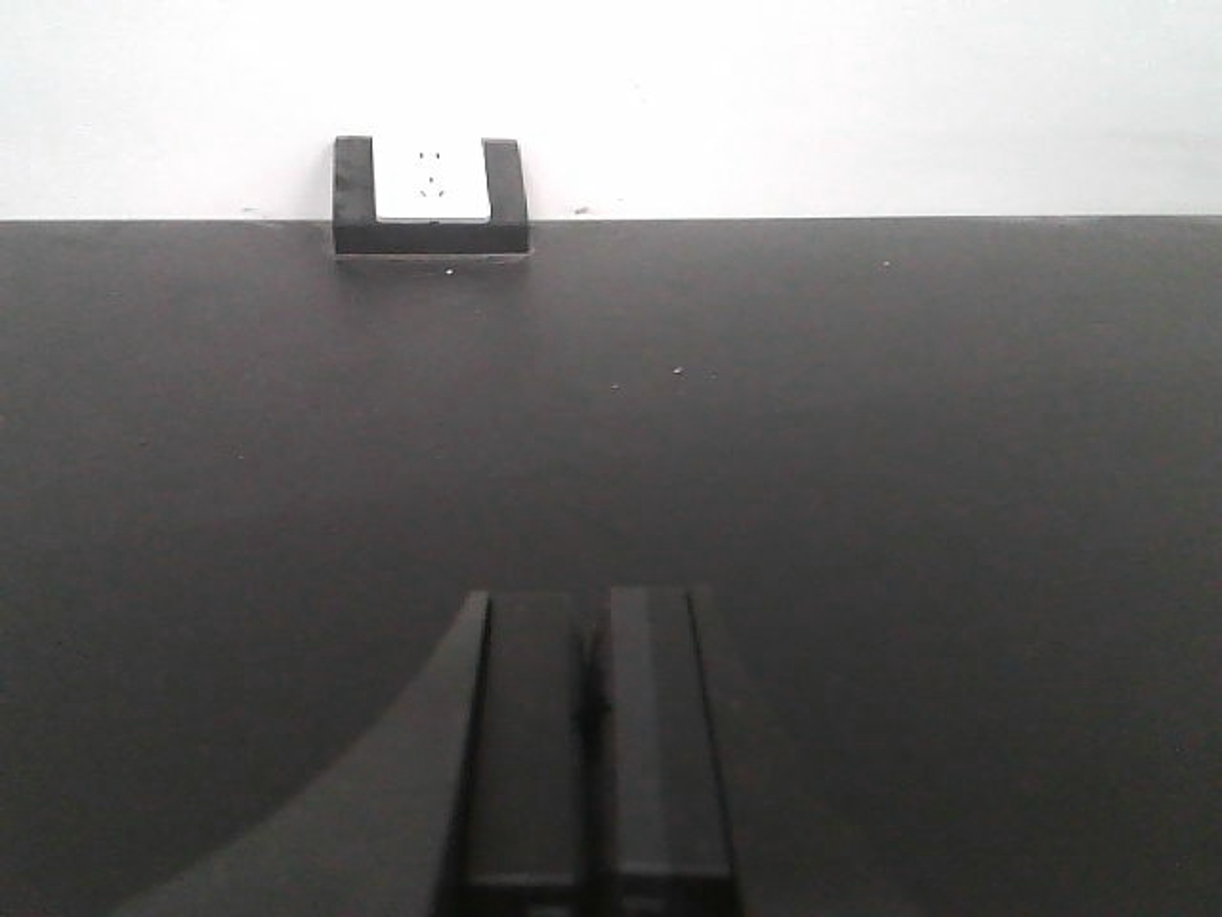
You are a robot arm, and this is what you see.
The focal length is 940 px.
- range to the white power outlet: 28.9 inches.
